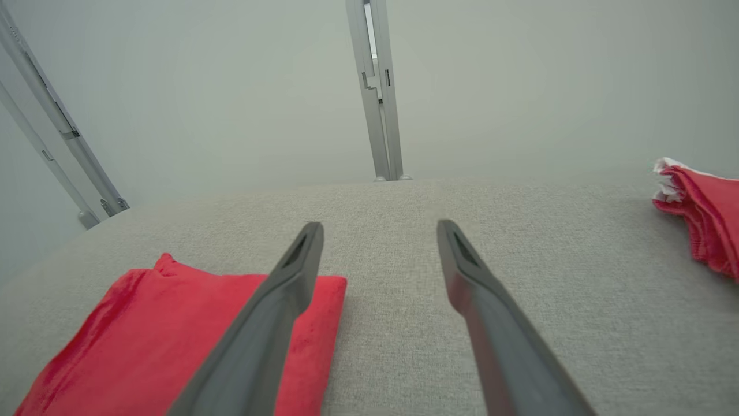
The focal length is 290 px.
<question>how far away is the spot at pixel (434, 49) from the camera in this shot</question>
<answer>0.594 meters.</answer>
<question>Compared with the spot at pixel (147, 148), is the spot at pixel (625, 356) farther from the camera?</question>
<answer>No.</answer>
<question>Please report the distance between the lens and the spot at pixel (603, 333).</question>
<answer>0.189 meters.</answer>
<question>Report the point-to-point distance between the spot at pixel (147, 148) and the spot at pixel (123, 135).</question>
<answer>0.084 meters.</answer>
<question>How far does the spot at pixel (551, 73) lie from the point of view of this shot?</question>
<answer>0.573 meters.</answer>
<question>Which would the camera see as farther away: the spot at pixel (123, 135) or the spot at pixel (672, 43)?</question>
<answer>The spot at pixel (123, 135).</answer>
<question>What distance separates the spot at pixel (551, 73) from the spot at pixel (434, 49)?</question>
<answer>0.245 meters.</answer>
